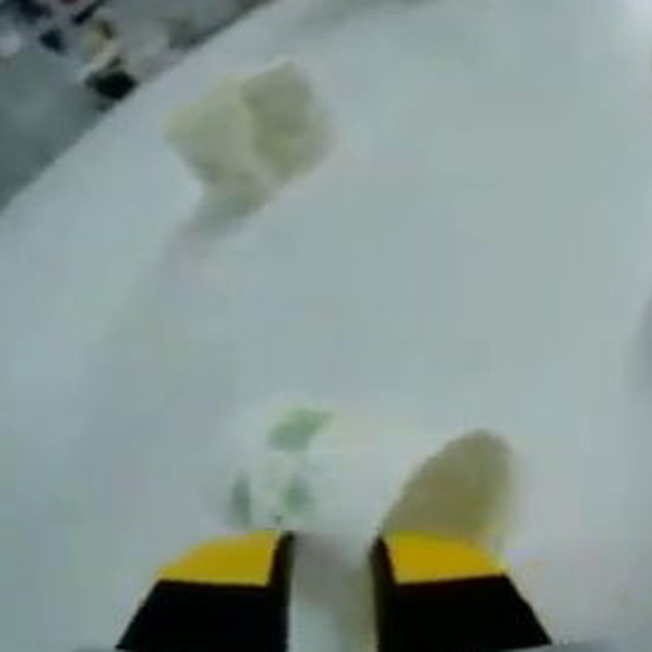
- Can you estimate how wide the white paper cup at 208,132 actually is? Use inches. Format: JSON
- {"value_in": 2.1}
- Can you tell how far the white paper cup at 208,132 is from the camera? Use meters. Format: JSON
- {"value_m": 0.346}
